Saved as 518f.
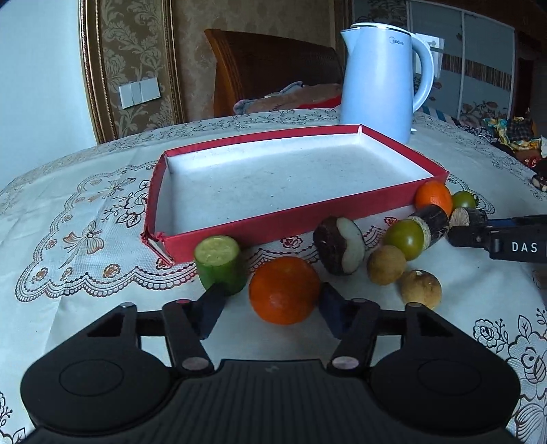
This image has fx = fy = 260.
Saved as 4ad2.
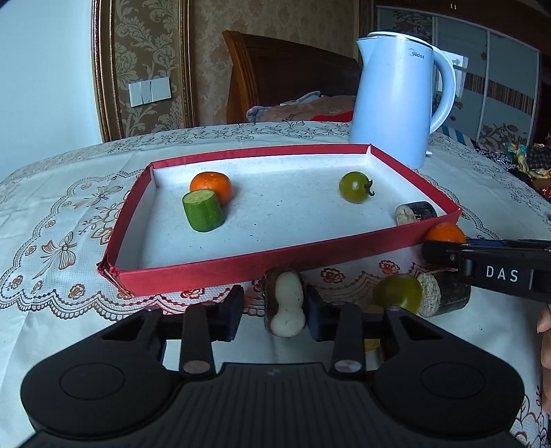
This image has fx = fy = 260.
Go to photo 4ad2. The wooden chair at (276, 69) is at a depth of 121.2 centimetres.
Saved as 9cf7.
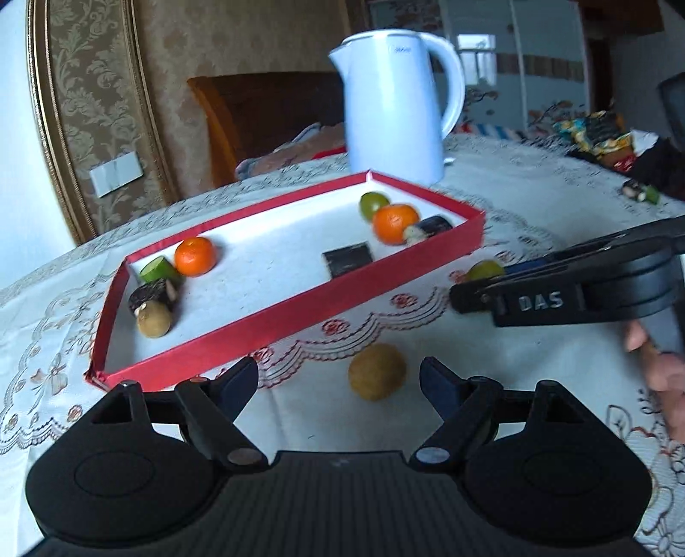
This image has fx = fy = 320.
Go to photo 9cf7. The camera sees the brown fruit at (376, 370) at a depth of 15.2 centimetres.
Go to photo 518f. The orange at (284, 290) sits 13.2 centimetres from the camera.
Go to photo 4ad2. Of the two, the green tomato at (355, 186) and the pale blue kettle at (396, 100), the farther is the pale blue kettle.
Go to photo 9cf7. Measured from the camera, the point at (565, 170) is 45.9 centimetres away.
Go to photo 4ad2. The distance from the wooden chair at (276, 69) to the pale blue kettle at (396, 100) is 110.5 centimetres.
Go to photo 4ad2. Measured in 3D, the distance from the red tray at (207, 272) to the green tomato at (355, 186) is 17.9 centimetres.
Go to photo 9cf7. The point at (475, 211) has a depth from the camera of 26.4 centimetres.
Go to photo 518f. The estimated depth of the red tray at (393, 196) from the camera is 23.1 centimetres.
